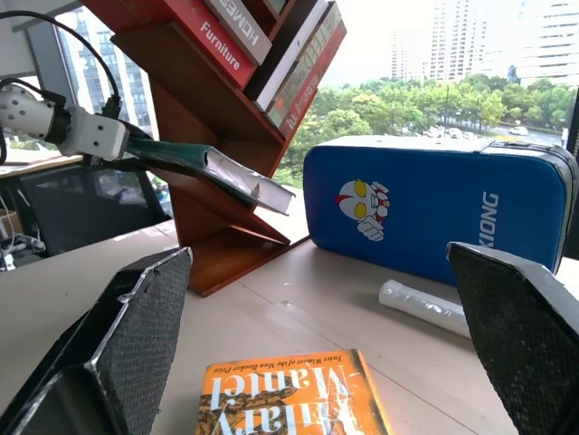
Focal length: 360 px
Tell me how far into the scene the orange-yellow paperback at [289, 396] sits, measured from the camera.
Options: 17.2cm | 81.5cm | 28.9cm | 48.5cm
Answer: 28.9cm
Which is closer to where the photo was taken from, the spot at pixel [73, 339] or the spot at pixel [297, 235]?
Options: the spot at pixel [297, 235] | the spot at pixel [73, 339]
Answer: the spot at pixel [73, 339]
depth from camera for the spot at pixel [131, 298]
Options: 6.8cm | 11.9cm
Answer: 6.8cm
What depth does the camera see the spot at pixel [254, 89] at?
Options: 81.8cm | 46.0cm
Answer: 46.0cm
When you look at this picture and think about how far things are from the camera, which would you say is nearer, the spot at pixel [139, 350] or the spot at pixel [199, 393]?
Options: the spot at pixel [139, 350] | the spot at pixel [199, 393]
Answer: the spot at pixel [139, 350]
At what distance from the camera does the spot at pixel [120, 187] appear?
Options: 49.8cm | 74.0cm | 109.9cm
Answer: 109.9cm
